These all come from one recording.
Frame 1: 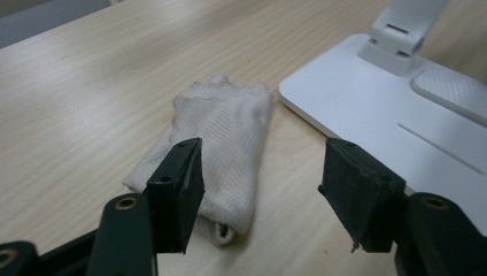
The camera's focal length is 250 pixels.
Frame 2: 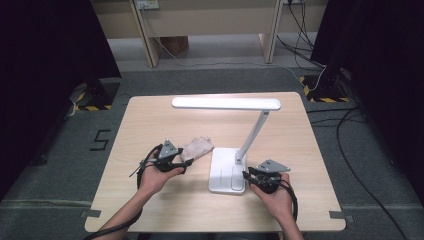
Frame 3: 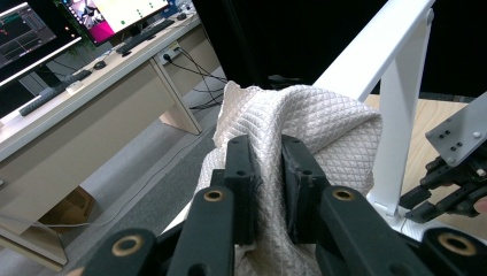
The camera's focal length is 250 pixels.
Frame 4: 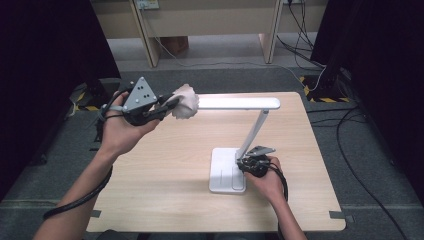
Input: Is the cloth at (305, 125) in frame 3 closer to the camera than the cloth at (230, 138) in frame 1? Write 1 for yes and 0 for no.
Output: 1
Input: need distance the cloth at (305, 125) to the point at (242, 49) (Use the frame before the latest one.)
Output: 158.4 cm
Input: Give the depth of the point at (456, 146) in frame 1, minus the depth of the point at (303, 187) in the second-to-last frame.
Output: 8.9 cm
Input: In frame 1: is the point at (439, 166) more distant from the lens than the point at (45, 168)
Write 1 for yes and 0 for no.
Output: 0
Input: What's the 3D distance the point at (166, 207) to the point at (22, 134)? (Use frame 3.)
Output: 80.0 cm
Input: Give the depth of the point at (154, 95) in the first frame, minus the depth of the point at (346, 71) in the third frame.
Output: 5.7 cm
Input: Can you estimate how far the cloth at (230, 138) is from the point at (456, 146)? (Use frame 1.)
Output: 15.1 cm
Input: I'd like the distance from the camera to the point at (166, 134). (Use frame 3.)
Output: 216.6 cm
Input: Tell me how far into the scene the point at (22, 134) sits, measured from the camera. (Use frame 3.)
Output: 117.5 cm
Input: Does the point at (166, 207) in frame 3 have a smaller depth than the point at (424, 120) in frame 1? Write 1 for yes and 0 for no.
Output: 0
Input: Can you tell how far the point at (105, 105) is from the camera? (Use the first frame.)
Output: 22.8 cm
